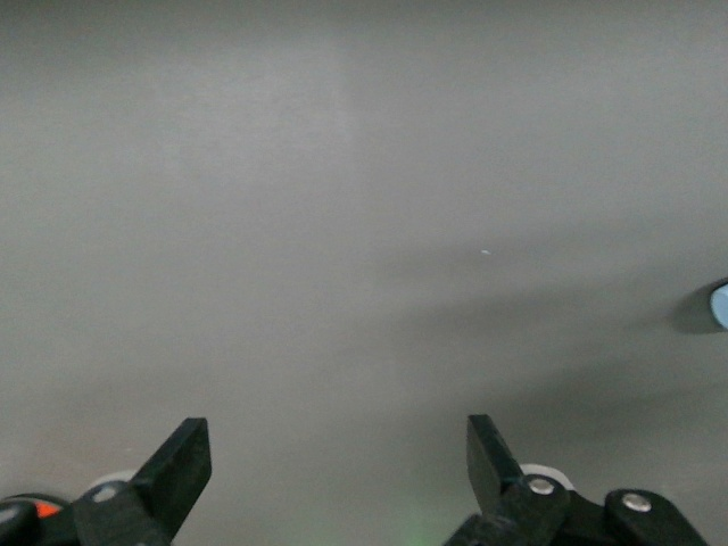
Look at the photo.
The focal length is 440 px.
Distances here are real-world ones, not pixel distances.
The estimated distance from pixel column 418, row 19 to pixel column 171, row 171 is 326 millimeters.
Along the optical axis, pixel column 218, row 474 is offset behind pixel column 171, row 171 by 108 millimeters.
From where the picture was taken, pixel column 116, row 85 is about 490 millimeters away.
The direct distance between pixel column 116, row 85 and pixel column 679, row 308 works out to 728 millimeters.
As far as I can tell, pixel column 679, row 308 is 556 millimeters from the camera.
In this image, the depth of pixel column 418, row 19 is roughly 473 millimeters.
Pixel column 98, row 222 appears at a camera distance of 529 millimeters.
